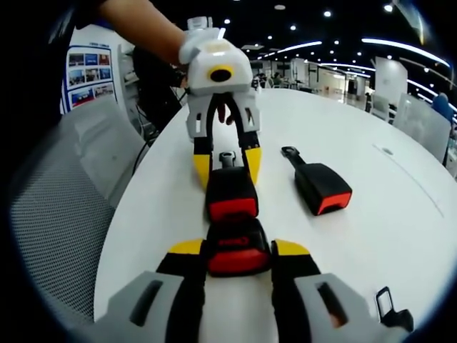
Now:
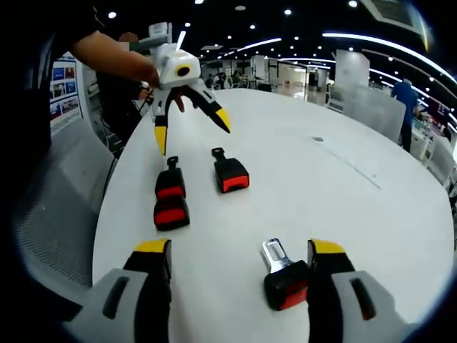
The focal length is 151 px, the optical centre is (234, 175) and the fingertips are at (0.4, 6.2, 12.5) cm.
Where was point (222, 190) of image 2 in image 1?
[315, 210]
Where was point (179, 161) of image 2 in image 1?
[236, 157]
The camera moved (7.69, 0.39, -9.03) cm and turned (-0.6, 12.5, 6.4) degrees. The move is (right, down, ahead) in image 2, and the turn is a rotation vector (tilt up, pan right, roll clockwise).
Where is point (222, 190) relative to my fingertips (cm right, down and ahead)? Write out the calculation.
Match in image 1: (315, 210)
Lens distortion: too large to triangulate
Depth ~ 24.6 cm
Right of the camera = (x - centre x) * depth / focal length = (222 - 234) * 24.6 / 151 = -2.0 cm
Down from the camera = (y - centre y) * depth / focal length = (190 - 175) * 24.6 / 151 = 2.4 cm
From the fingertips = (right, down, depth) - fingertips = (-2.0, 2.4, 24.6) - (0.4, 6.2, 12.5) = (-2.4, -3.8, 12.1) cm
Between the fingers? no
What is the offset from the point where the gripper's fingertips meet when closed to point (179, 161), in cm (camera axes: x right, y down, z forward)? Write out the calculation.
Match in image 1: (236, 157)
Lens distortion: too large to triangulate
Depth ~ 33.9 cm
Right of the camera ~ -12.9 cm
Down from the camera ~ -3.4 cm
From the fingertips = (right, down, depth) - fingertips = (-12.9, -3.4, 33.9) - (0.4, 6.2, 12.5) = (-13.3, -9.6, 21.4) cm
Between the fingers? no
